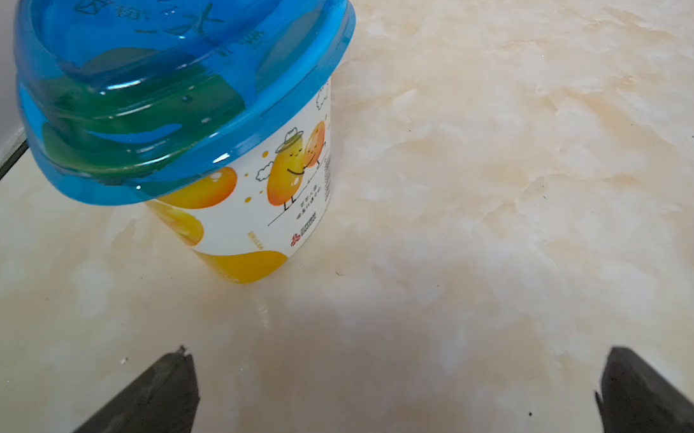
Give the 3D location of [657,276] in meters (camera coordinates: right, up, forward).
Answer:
(0.134, -0.024, 0.179)

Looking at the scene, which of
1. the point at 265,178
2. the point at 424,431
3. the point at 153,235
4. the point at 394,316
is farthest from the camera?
the point at 153,235

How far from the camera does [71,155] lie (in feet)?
0.346

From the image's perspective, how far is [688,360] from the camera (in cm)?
16.3

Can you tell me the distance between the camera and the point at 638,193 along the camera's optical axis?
199mm

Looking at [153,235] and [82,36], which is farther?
[153,235]

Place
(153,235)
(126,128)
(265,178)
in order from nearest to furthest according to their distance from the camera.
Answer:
(126,128), (265,178), (153,235)

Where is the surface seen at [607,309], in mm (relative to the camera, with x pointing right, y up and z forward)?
(107, -35, 174)

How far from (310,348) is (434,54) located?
0.590 feet

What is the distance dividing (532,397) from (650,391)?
0.084 m

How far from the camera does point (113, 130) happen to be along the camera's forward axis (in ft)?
0.341

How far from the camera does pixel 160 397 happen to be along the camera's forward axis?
0.096 m

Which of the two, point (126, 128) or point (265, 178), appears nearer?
point (126, 128)

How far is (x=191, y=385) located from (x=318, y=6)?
0.097 meters

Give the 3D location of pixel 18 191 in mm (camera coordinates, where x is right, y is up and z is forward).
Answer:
(-158, 14, 227)

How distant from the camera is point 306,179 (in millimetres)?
161

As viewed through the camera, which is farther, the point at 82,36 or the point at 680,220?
the point at 680,220

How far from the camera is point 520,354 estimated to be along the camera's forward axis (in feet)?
0.556

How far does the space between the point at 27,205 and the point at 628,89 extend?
1.073ft

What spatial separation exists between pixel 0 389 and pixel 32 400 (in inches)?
0.54

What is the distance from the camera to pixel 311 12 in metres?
0.118

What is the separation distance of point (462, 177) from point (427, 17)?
133 mm

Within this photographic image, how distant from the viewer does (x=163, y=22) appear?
115 mm
